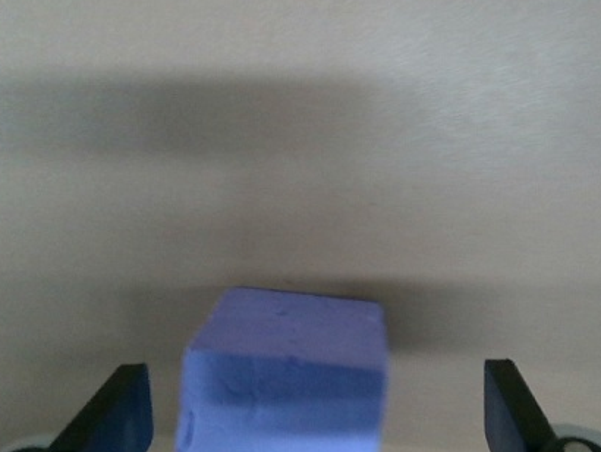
lateral correction for the block seen at (283, 402): 0.011 meters to the left
viewer distance to the block seen at (283, 402): 0.167 meters
up-down alignment to the block seen at (283, 402), tool frame: 0.012 meters down
